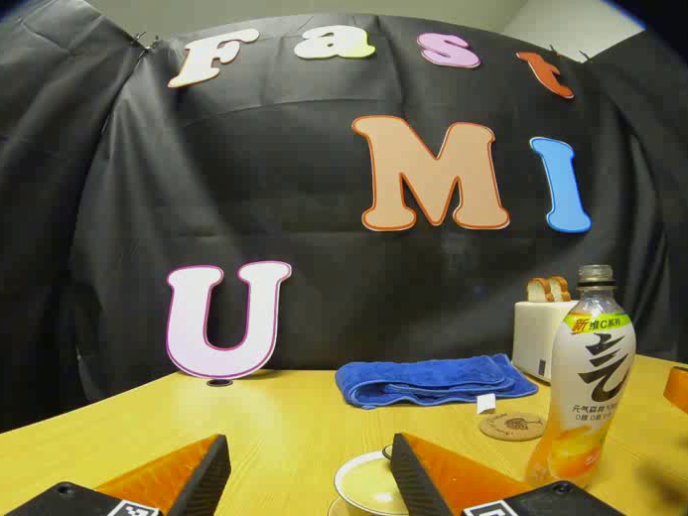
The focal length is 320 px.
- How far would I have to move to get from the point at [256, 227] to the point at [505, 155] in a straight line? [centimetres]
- 66.0 centimetres
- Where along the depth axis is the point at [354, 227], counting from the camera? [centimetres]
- 70.4 centimetres
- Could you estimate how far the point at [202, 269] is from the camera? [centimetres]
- 71.2 centimetres
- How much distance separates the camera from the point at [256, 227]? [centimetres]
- 72.5 centimetres
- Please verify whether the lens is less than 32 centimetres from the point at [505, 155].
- No
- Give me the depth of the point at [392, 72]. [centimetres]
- 74.6 centimetres
